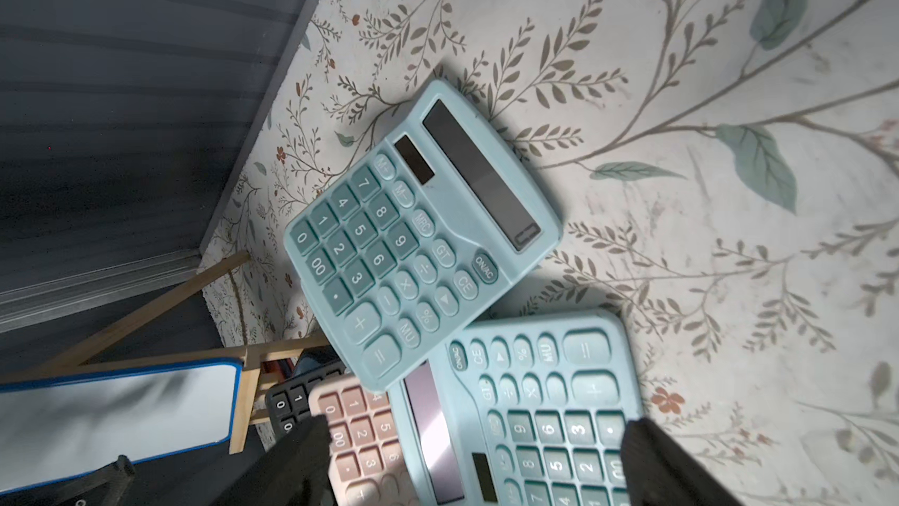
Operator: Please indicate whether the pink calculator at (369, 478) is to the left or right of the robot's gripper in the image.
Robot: left
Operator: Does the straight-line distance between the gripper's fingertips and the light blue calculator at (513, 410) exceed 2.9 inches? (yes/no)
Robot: yes
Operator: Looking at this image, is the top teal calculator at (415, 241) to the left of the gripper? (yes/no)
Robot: yes
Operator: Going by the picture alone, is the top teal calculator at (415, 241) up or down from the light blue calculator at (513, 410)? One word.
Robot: up
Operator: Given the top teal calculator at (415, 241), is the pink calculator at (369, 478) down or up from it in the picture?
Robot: down
